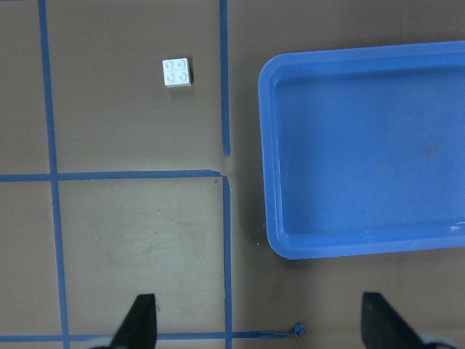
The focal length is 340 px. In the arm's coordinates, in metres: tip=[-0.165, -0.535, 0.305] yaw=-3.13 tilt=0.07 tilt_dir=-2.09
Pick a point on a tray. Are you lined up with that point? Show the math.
Tray: at (364, 123)
Where the gripper would land: (237, 205)
Offset right in the image ≈ 0.176 m
Offset up in the image ≈ 0.109 m
Image right, in the arm's axes = (cos(yaw), sin(yaw)) = (cos(-3.13), sin(-3.13)) = (-1.000, -0.012)
Image up, in the arm's axes = (-sin(yaw), cos(yaw)) = (0.012, -1.000)
Move = offset right × image right + offset up × image up = 0.176 × (-1.000, -0.012) + 0.109 × (0.012, -1.000) = (-0.175, -0.111) m
Target = tip + move = (-0.165, -0.535) + (-0.175, -0.111) = (-0.340, -0.646) m
Length of the move = √((-0.175)² + (-0.111)²) = 0.207 m
Lined up (within 0.02 m)? 0.207 ≥ 0.02, so no
